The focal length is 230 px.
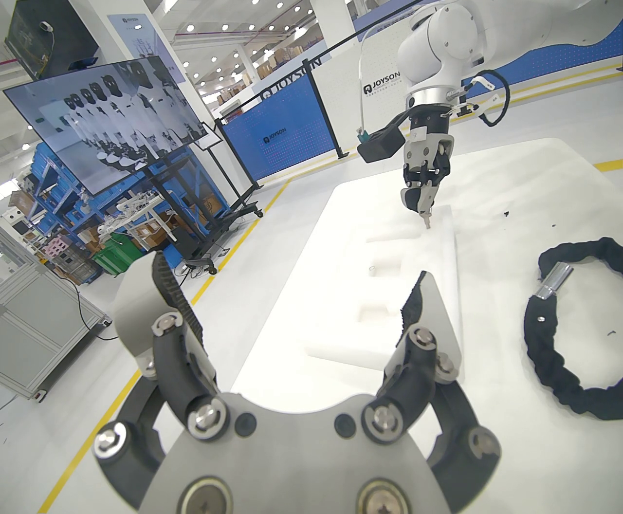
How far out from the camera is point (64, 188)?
12.141ft

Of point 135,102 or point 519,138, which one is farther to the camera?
point 135,102

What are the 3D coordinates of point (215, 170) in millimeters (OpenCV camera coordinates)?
(-1173, -1292, 3263)

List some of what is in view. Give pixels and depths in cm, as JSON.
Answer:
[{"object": "key", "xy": [427, 222], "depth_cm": 40.7}, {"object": "lock", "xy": [541, 334], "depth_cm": 23.2}]

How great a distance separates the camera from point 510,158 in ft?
1.726

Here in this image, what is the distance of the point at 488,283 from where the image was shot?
1.059 ft

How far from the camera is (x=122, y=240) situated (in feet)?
11.413

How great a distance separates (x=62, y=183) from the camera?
3.657 m

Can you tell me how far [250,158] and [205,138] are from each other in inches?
38.21

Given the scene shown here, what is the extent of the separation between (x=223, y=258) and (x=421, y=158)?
88.35 inches

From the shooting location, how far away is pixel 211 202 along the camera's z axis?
311.4 cm

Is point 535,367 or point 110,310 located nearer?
point 535,367

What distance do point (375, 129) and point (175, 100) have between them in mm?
2292

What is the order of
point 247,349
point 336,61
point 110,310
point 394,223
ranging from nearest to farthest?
point 394,223 → point 247,349 → point 336,61 → point 110,310

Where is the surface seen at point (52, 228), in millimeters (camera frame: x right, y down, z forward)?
(-4796, -643, 4227)

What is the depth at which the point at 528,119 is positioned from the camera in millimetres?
1747

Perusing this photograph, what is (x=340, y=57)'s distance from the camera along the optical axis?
243.5 centimetres

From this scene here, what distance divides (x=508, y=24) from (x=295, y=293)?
512 millimetres
